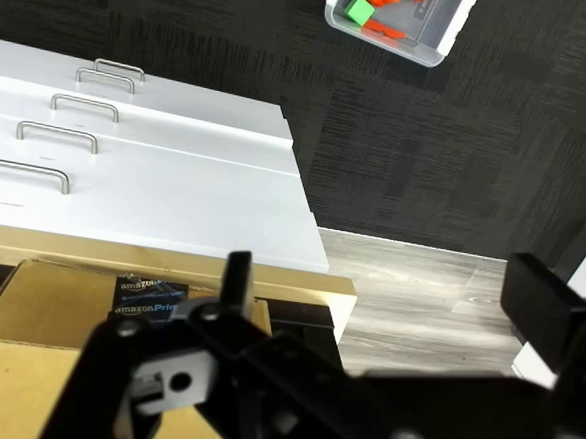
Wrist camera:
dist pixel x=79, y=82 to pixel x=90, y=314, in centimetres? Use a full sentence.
The distance of pixel x=79, y=82 from pixel x=90, y=314 is about 71.8 cm.
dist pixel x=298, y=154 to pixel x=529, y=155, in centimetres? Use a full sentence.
The distance of pixel x=298, y=154 from pixel x=529, y=155 is about 77.1 cm.
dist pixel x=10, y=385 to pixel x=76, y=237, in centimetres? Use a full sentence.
The distance of pixel x=10, y=385 from pixel x=76, y=237 is about 30.4 cm.
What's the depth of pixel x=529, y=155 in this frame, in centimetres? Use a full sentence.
From the lens, pixel x=529, y=155 is about 154.6 cm away.
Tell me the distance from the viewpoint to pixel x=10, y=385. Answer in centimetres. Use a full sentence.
In this image, the depth of pixel x=10, y=385 is roughly 24.0 cm.
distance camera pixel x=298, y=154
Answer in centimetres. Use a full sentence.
Relative to the camera, pixel x=298, y=154 sits at a depth of 144.9 cm.
